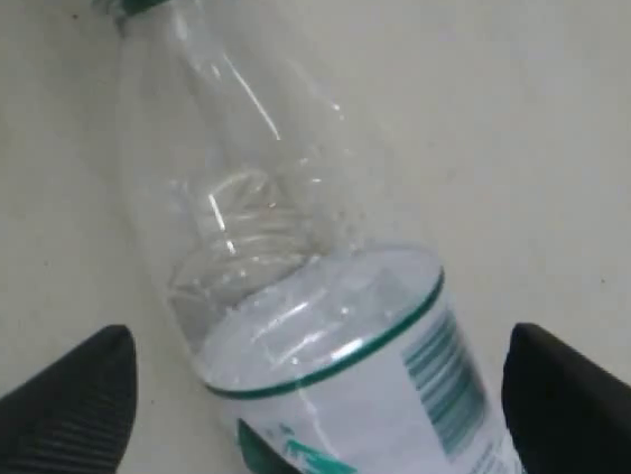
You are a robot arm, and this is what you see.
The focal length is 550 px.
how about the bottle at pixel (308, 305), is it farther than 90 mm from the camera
yes

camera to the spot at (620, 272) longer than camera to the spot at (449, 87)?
yes

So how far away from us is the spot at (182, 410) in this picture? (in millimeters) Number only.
155

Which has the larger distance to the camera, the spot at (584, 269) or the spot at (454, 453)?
spot at (584, 269)

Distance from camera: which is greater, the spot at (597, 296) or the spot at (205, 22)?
spot at (597, 296)

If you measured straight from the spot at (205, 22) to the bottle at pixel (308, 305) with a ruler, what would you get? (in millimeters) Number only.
84

